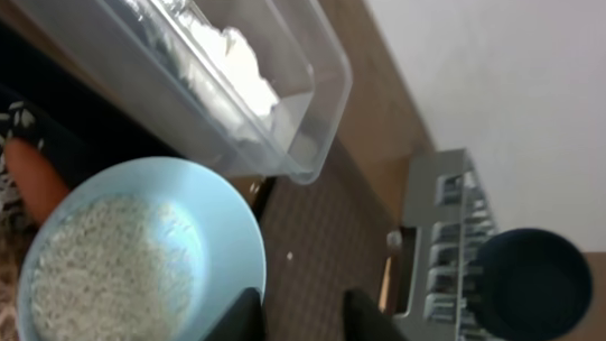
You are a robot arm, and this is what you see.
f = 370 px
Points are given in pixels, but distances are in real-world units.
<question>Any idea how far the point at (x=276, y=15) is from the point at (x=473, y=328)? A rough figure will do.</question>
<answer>Roughly 592 millimetres.</answer>
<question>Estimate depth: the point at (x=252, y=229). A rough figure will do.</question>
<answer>Maybe 214 millimetres.</answer>
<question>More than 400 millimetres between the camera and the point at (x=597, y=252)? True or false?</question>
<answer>true</answer>
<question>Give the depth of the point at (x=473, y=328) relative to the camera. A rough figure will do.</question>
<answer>It's roughly 609 millimetres from the lens.</answer>
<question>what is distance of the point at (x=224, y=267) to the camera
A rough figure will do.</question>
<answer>It's roughly 224 millimetres from the lens.</answer>
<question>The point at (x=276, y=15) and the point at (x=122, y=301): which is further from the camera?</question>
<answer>The point at (x=276, y=15) is further.</answer>
